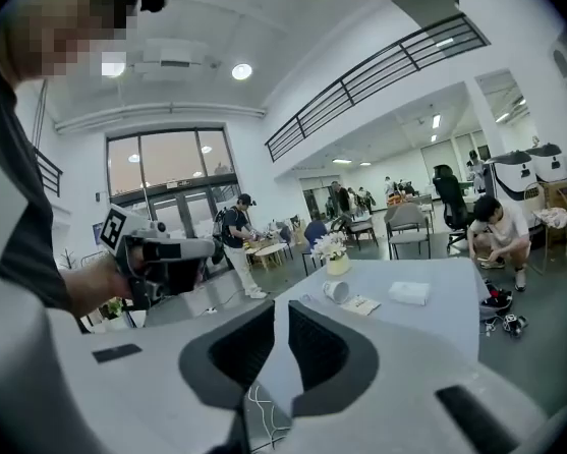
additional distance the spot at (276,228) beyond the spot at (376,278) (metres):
3.6
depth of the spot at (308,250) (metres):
2.5
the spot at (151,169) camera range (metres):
3.1
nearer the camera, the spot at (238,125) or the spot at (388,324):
spot at (388,324)
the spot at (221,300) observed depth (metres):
2.5
